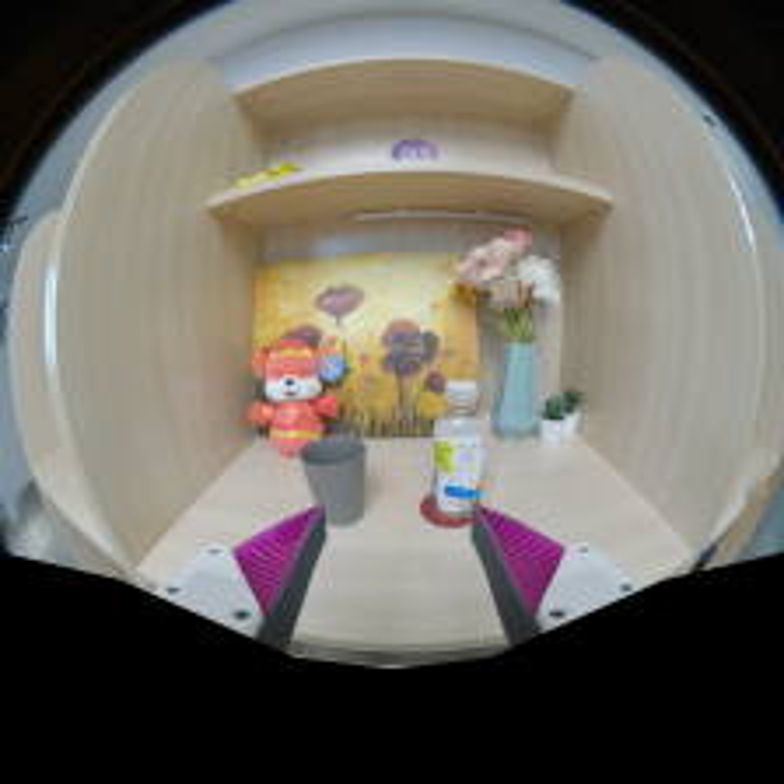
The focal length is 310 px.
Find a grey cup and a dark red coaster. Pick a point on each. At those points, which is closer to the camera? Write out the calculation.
Grey cup: pixel (334, 467), depth ≈ 33.8 cm
Dark red coaster: pixel (428, 509), depth ≈ 40.7 cm
Depths: 33.8 < 40.7
Closer to the camera: grey cup
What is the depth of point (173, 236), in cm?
33.3
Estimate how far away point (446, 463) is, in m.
0.362
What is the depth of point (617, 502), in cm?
35.4
